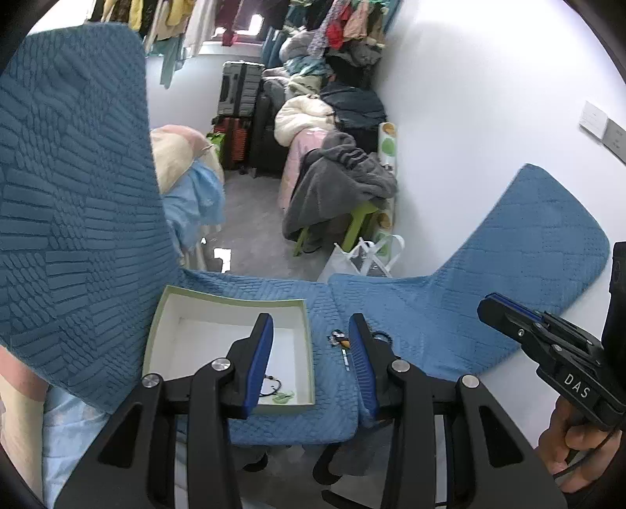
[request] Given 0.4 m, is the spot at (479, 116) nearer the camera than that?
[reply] no
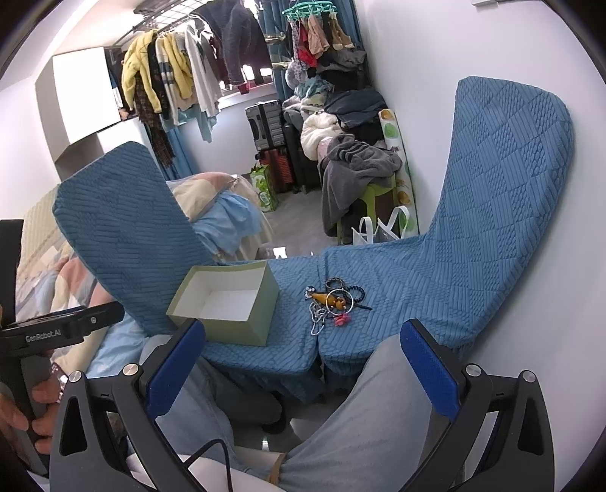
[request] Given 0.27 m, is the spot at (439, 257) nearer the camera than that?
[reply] no
